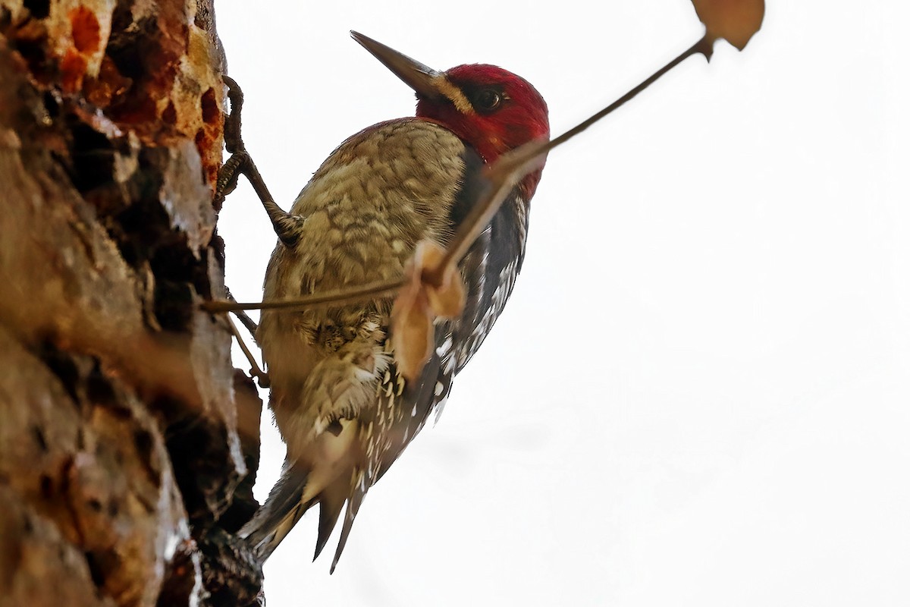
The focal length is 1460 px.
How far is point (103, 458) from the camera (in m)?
0.526
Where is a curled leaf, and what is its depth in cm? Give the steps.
Location: (423, 306)
Endpoints: (405, 377), (440, 247)
Apparent size = √((440 - 405)² + (377 - 247)²) = 135 px
Physical size ≈ 4.7 cm
Distance = focal length · physical size / apparent size = 1460 · 4.7 / 135 = 50.8 cm
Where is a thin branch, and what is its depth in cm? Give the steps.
Location: (475, 218)
Endpoints: (205, 309), (711, 42)
Apparent size = √((711 - 205)² + (309 - 42)²) = 572 px
Physical size ≈ 19.7 cm
Distance = focal length · physical size / apparent size = 1460 · 19.7 / 572 = 50.3 cm
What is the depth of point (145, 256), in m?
0.589
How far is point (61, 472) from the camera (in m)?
0.509
